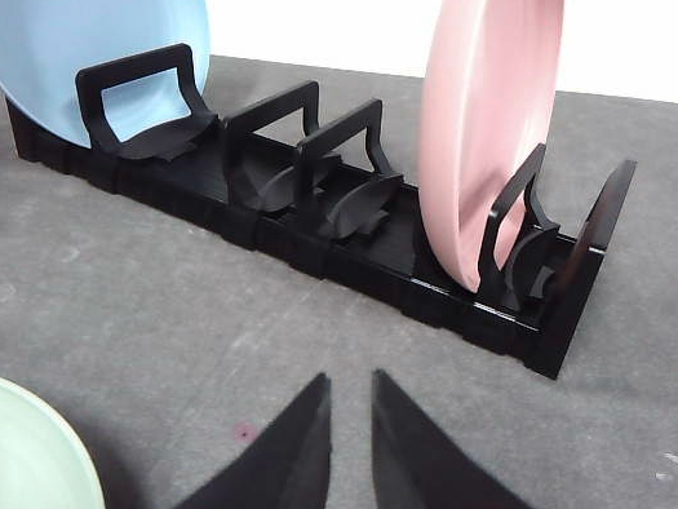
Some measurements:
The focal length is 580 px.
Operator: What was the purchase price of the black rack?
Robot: The purchase price of the rack cannot be determined from the photo.
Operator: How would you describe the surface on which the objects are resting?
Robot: The objects are resting on a flat, grey surface with a few small marks.
Operator: What depth does the camera see pixel (324, 448) at?
Robot: 9.8 centimetres
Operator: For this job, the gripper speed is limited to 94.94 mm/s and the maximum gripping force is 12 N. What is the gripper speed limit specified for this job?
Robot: The gripper speed limit is 94.94 mm/s.
Operator: What's nearer the camera in this picture, pixel (255, 433) or the black dish rack at pixel (314, 220)?
Robot: Pixel (255, 433)
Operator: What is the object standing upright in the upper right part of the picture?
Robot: A pink plate
Operator: Is the distance from the camera to the blue plate at pixel (74, 9) smaller than the distance from the camera to pixel (231, 494)? Reply YES or NO.
Robot: NO
Operator: Please estimate how far pixel (362, 341) lies from the black dish rack at pixel (314, 220).
Robot: 8.2 centimetres
